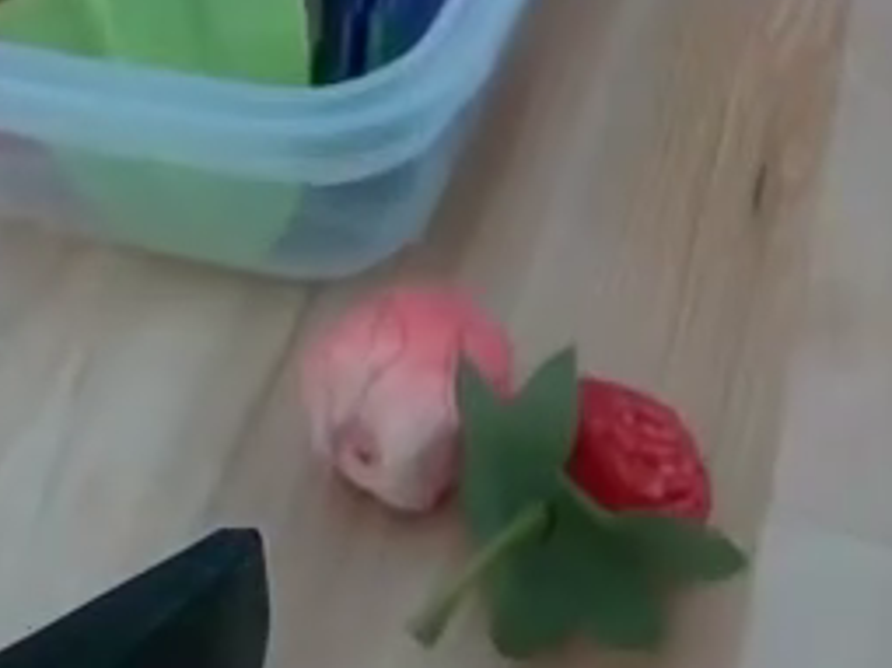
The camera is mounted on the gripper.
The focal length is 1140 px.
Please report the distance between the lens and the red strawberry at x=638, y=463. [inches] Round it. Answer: 5
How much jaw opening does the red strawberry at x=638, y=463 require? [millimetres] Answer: 15
